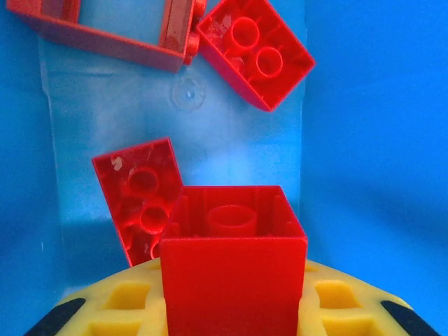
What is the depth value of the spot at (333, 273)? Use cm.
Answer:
Around 7.3 cm.
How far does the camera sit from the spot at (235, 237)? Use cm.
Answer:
It's 5.4 cm away.
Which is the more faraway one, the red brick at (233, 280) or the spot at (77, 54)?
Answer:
Probably the spot at (77, 54).
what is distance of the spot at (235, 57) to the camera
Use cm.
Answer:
12.6 cm from the camera.
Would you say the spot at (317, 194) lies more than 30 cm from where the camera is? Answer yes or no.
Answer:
no
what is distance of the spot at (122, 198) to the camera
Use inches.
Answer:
Depth: 4.4 in.
